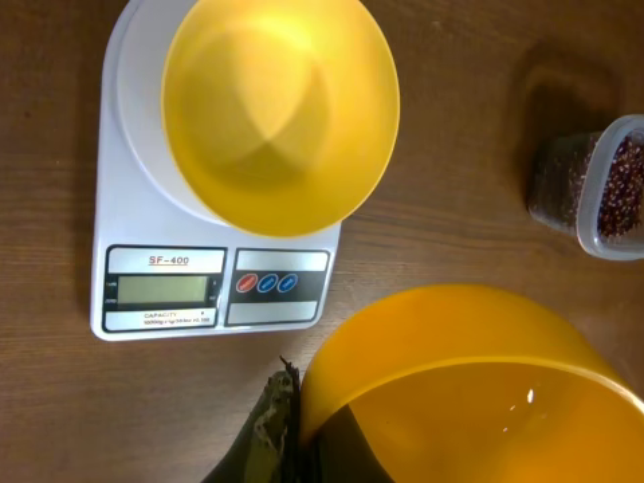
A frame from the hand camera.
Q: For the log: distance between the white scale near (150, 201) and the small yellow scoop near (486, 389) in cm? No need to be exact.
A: 20 centimetres.
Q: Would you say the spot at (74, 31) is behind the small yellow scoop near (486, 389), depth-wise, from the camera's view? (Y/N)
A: Y.
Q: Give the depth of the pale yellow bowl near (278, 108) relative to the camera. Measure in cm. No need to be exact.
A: 24 centimetres.
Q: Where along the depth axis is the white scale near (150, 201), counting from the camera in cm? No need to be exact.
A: 24 centimetres.
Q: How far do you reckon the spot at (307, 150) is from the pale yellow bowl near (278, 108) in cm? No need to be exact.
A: 3 centimetres.
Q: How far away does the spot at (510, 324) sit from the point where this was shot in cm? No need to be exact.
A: 8 centimetres.
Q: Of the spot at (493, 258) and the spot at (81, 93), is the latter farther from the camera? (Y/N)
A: N.
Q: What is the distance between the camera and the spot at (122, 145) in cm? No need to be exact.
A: 22 centimetres.
